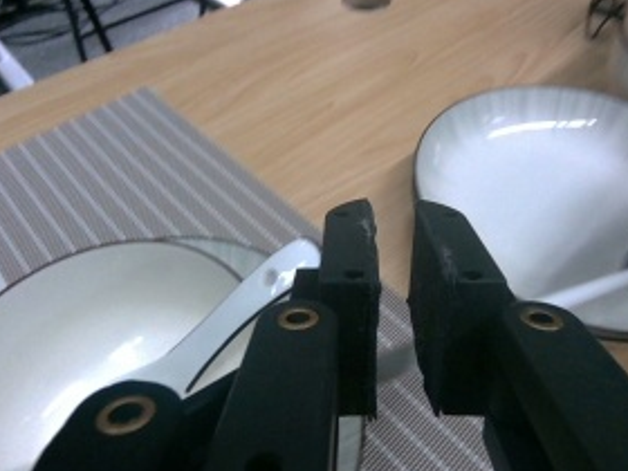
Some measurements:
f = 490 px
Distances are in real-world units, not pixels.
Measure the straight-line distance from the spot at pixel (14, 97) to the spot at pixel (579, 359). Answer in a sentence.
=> A string stretched from the spot at pixel (14, 97) to the spot at pixel (579, 359) would measure 0.452 m.
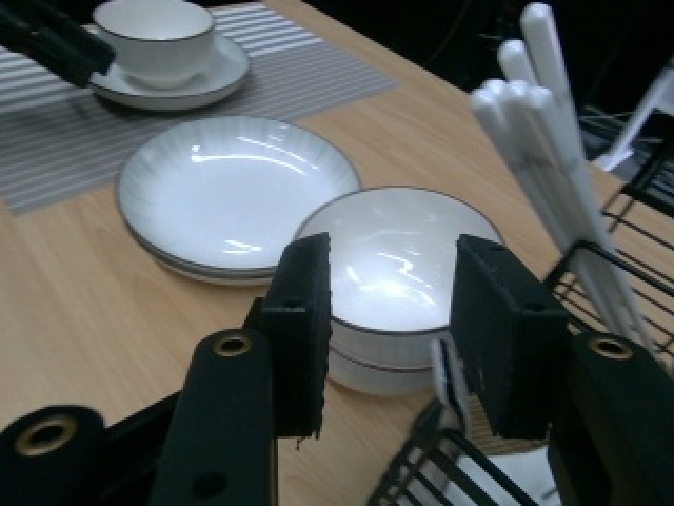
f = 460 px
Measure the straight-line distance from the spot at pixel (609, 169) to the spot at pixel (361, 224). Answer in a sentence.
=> A string stretched from the spot at pixel (609, 169) to the spot at pixel (361, 224) would measure 1.793 m.
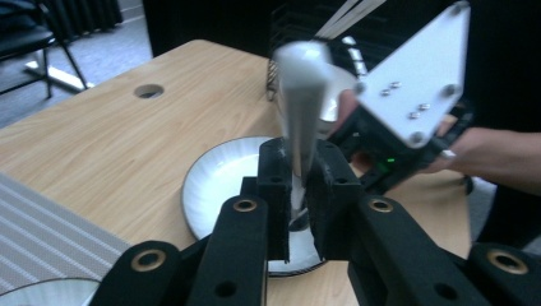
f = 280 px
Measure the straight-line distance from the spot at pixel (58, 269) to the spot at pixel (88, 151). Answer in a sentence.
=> A string stretched from the spot at pixel (58, 269) to the spot at pixel (88, 151) would measure 0.164 m.
